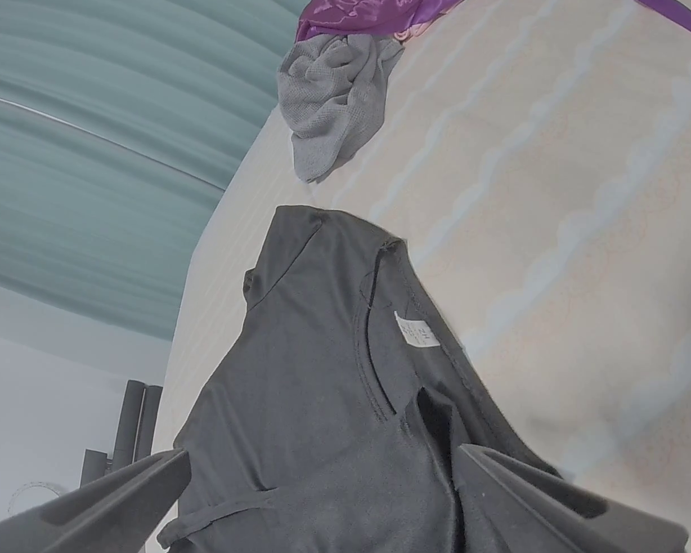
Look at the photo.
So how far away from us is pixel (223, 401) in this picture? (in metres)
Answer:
approximately 0.372 metres
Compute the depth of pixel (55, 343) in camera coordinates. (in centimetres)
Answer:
approximately 161.7 centimetres
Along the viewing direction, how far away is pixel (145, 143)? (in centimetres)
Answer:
approximately 130.6 centimetres
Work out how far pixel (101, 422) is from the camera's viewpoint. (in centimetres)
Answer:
approximately 159.5 centimetres
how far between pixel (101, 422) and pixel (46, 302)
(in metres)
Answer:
approximately 1.157 metres
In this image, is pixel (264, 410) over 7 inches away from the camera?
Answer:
yes
